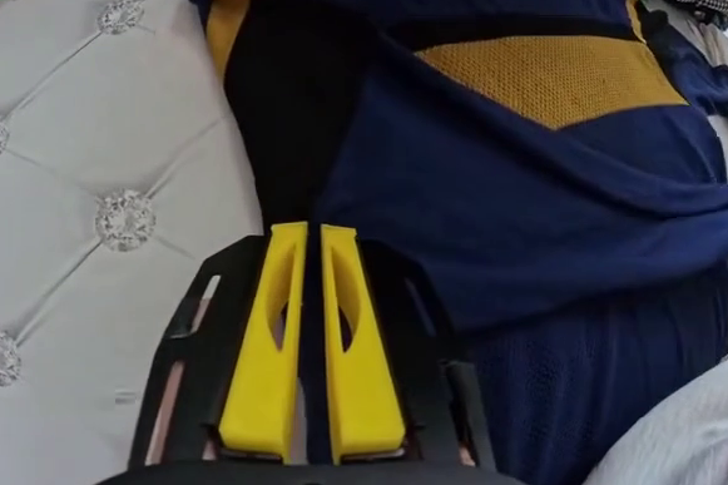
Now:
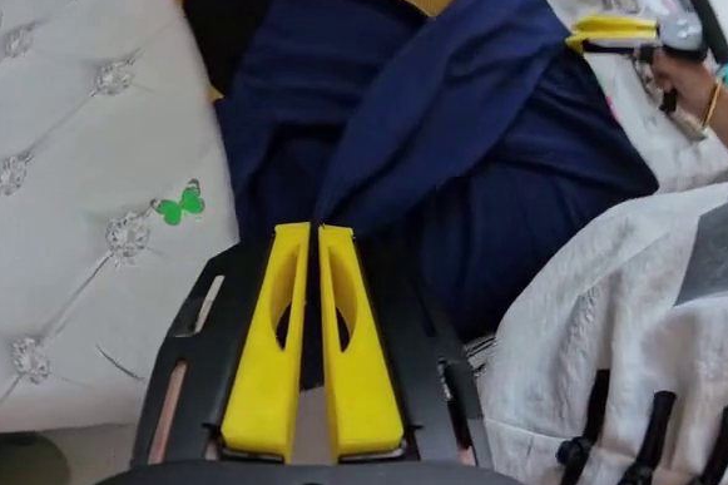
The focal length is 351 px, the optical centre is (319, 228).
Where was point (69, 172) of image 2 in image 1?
[75, 370]
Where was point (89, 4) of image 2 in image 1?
[87, 74]
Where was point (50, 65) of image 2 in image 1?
[33, 182]
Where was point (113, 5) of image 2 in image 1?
[121, 78]
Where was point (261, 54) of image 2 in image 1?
[360, 196]
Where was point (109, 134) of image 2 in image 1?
[125, 320]
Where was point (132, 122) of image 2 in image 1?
[157, 303]
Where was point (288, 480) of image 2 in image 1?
on the gripper
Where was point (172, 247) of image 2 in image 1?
out of view
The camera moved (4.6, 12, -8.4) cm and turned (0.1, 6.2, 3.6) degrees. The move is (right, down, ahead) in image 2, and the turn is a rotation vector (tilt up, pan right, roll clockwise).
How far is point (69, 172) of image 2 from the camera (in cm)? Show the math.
Match in image 1: (75, 370)
Lens distortion: too large to triangulate
Depth by eye ≈ 21.4 cm
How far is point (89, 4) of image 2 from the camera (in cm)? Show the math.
Match in image 1: (87, 74)
Lens distortion: too large to triangulate
Depth by eye ≈ 24.0 cm
